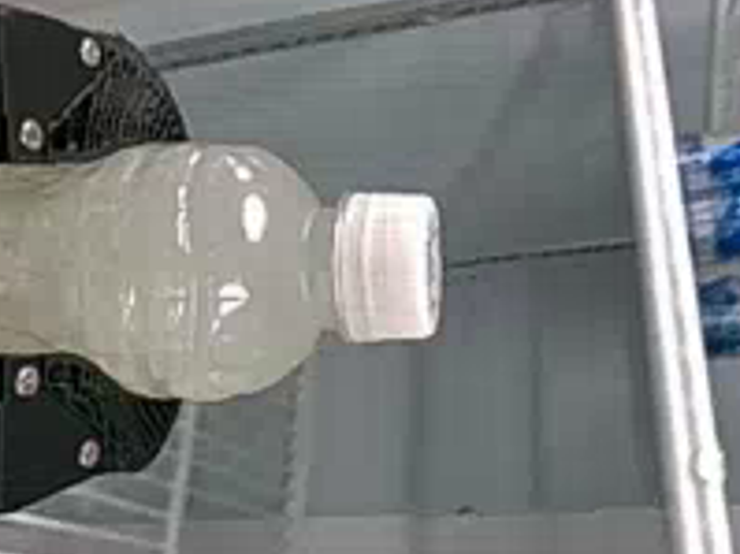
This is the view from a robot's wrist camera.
(1) Give the 3D distance separating the point at column 165, row 206 and the point at column 544, row 522. [m] Leave out the unit.
Solution: 0.477
(2) Which one is more distant from the lens: the point at column 715, row 455 or the point at column 544, row 522?
Solution: point at column 544, row 522
(3) Determine whether the point at column 165, row 206 is positioned at a distance of less than 0.28m from the camera. Yes or no?
Solution: yes
(4) which is nearer, the point at column 518, row 213 or the point at column 277, row 5
Solution: point at column 277, row 5
(5) Which is closest to the camera between the point at column 574, row 429 and the point at column 663, row 284?
Solution: point at column 663, row 284
(6) dist the point at column 277, row 5 to the point at column 518, row 213 (m)? Leave out the unit.
Solution: 0.246
(7) So how far is the point at column 663, row 284 from the point at column 715, row 455 (m)? Leave out the unit.
Solution: 0.056
